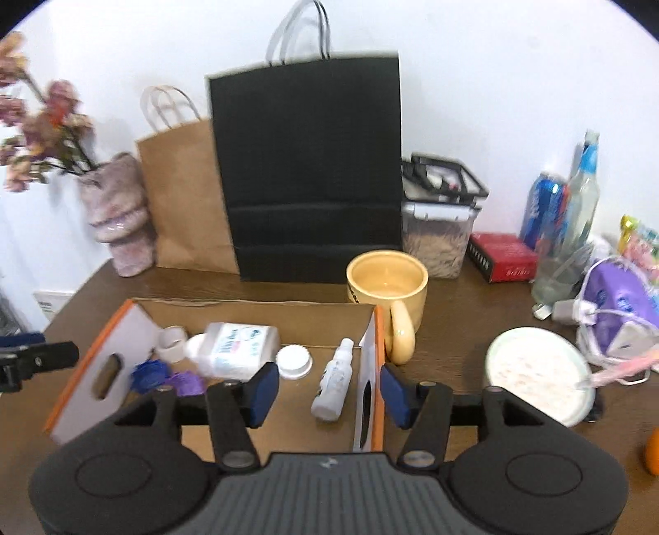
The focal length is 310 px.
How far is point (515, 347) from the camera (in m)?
0.26
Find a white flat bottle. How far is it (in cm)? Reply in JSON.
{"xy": [234, 350], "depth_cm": 31.6}
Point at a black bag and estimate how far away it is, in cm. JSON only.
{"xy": [309, 164], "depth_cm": 37.2}
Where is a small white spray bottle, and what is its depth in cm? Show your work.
Pixel: (335, 380)
Opposite edges: (322, 375), (349, 385)
Size in the image = sqrt((349 - 322)^2 + (385 - 375)^2) = 29 px
True size: about 2.9 cm
Distance from the camera = focal length * true size / size in the image = 310 * 2.9 / 29 = 31.0 cm
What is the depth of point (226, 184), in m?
0.41
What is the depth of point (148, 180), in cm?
48.0
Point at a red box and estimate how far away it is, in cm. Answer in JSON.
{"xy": [504, 255], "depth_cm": 43.4}
